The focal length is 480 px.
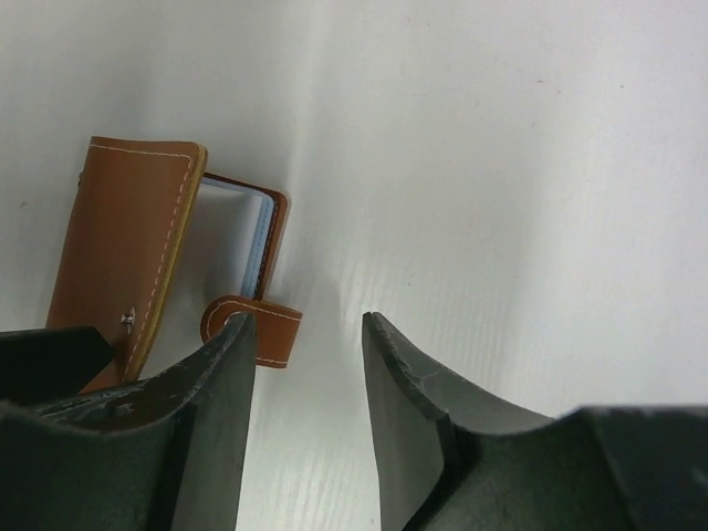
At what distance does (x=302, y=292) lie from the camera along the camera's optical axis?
0.186 metres

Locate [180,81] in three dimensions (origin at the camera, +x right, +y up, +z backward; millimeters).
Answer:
(-65, 70, -175)

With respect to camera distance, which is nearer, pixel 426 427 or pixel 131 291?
pixel 426 427

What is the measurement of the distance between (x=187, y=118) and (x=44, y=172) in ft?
0.184

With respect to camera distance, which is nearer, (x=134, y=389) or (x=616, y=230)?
(x=134, y=389)

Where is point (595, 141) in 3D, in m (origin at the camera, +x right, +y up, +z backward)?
(0.100, 0.052, -0.207)

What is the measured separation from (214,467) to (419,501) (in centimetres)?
3.6

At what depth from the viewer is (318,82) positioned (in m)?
0.185

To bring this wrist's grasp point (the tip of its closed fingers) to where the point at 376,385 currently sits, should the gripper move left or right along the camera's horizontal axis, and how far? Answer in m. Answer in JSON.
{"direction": "right", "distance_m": 0.020}

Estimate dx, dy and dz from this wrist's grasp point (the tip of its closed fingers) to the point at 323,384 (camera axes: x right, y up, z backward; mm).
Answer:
(2, -30, -40)

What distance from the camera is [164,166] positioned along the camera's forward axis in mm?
120

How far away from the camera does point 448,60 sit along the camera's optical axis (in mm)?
194

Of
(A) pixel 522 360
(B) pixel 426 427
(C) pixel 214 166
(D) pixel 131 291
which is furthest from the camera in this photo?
(A) pixel 522 360

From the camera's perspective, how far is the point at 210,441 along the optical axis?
0.259 feet

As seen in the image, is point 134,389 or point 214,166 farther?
point 214,166

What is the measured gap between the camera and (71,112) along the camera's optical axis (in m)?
0.168

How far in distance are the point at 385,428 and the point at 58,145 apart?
0.511ft

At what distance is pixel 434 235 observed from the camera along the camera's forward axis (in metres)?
0.195

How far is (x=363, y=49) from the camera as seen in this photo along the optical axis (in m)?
0.188

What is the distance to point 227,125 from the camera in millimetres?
179

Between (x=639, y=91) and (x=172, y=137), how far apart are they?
0.193m

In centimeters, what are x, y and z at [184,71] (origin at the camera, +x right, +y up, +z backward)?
(-6.4, 7.3, -17.5)

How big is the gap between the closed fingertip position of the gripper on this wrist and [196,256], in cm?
5.8

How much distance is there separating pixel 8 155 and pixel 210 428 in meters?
0.150

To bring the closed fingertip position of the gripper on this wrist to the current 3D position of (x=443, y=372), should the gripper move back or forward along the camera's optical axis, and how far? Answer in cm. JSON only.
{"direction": "back", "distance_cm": 5.2}

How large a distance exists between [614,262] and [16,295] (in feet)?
0.783

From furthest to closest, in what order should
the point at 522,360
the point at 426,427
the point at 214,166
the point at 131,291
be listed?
the point at 522,360
the point at 214,166
the point at 131,291
the point at 426,427
